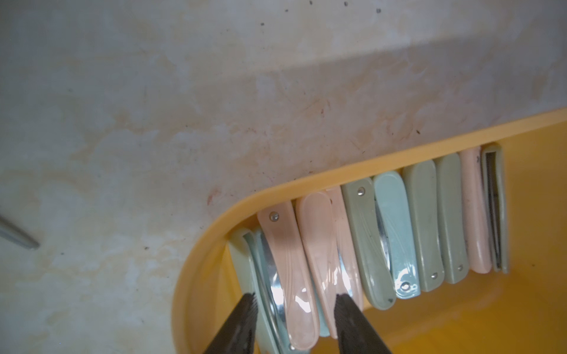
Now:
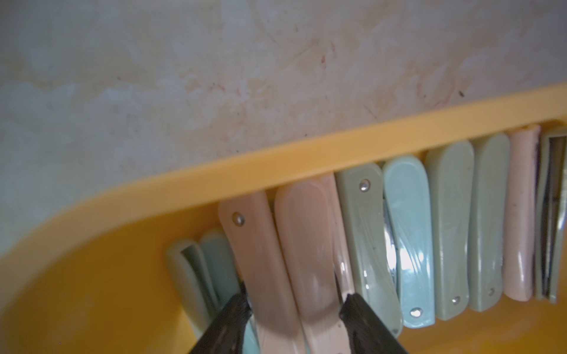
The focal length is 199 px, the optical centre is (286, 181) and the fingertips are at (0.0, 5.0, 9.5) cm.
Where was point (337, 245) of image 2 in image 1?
[342, 234]
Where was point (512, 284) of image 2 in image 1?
[474, 260]
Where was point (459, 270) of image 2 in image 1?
[434, 252]
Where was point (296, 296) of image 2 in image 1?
[311, 271]
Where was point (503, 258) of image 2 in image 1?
[465, 241]
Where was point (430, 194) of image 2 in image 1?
[407, 196]
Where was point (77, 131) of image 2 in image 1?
[156, 160]
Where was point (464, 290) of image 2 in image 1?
[440, 267]
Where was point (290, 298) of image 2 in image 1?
[307, 272]
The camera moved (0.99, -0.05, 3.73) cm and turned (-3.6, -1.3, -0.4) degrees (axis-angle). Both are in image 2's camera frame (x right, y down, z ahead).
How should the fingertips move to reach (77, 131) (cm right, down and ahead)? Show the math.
Same point in image 1: (156, 160)
Lens distortion: small
Without the rotation = (156, 160) rotated by (3.6, 1.3, 0.4) degrees = (161, 147)
Parallax in x = 161 - 77 = 84 px
Pixels from centre = 161 - 286 = -125 px
Depth = (focal length * move right - pixels from centre * move ahead) / parallax = (199 * 0.99 - (-125) * 3.73) / 84 = (197.01 - (-466.25)) / 84 = 663.26 / 84 = 7.9 cm
Right of the camera = (x - centre x) * depth / focal length = (77 - 286) * 7.9 / 199 = -8.3 cm
Down from the camera = (y - centre y) * depth / focal length = (131 - 181) * 7.9 / 199 = -2.0 cm
Offset = (right, down, depth) - fingertips = (-8.3, -2.0, 7.9) - (0.0, 5.0, 9.5) = (-8.3, -7.0, -1.6) cm
Between the fingers? no
